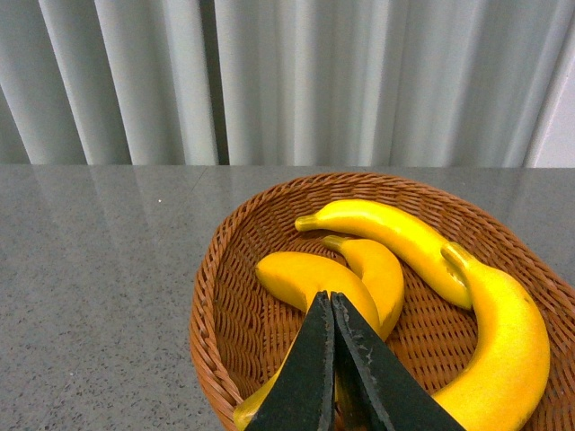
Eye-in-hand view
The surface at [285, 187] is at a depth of 38.7 cm.
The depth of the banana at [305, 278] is 25.6 cm.
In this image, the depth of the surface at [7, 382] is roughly 25.8 cm.
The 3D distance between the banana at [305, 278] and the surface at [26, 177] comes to 56.2 cm.
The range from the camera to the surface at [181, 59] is 55.9 cm.
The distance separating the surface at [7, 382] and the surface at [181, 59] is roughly 47.8 cm.
